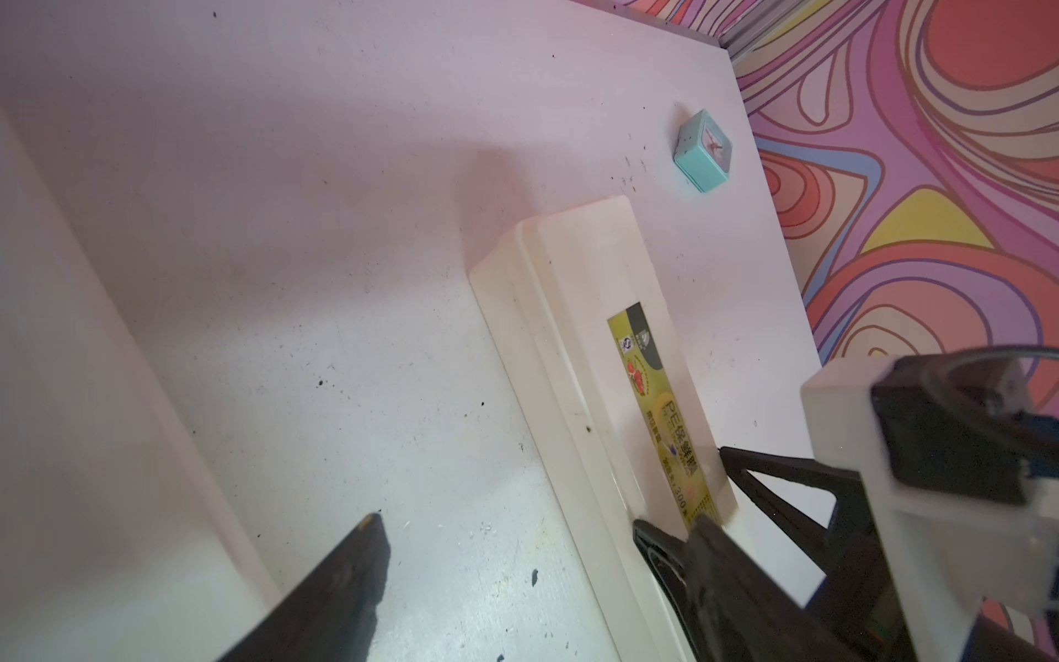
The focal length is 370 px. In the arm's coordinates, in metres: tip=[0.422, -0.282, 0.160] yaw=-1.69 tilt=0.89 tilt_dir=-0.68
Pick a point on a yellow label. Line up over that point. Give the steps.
Yellow label: pixel (630, 329)
Going straight down, the gripper lands at: (394, 476)
Error right in the image ≈ 0.106 m
Error up in the image ≈ 0.076 m
Image right, in the arm's axes = (cos(yaw), sin(yaw)) = (cos(-1.69), sin(-1.69)) = (-0.119, -0.993)
Image up, in the arm's axes = (-sin(yaw), cos(yaw)) = (0.993, -0.119)
Move = error right × image right + error up × image up = 0.106 × (-0.119, -0.993) + 0.076 × (0.993, -0.119) = (0.063, -0.114) m
Goal = tip + move = (0.422, -0.282) + (0.063, -0.114) = (0.485, -0.396) m
Distance to move = √(0.063² + (-0.114)²) = 0.130 m
Lined up before moving (within 0.02 m)? 0.130 ≥ 0.02, so no
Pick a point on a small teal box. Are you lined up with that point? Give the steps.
Small teal box: pixel (704, 145)
Going straight down, the gripper lands at: (394, 476)
Error right in the image ≈ 0.286 m
Error up in the image ≈ 0.296 m
Image right, in the arm's axes = (cos(yaw), sin(yaw)) = (cos(-1.69), sin(-1.69)) = (-0.119, -0.993)
Image up, in the arm's axes = (-sin(yaw), cos(yaw)) = (0.993, -0.119)
Move = error right × image right + error up × image up = 0.286 × (-0.119, -0.993) + 0.296 × (0.993, -0.119) = (0.260, -0.319) m
Goal = tip + move = (0.422, -0.282) + (0.260, -0.319) = (0.682, -0.601) m
Distance to move = √(0.260² + (-0.319)²) = 0.412 m
Lined up (within 0.02 m)? 0.412 ≥ 0.02, so no
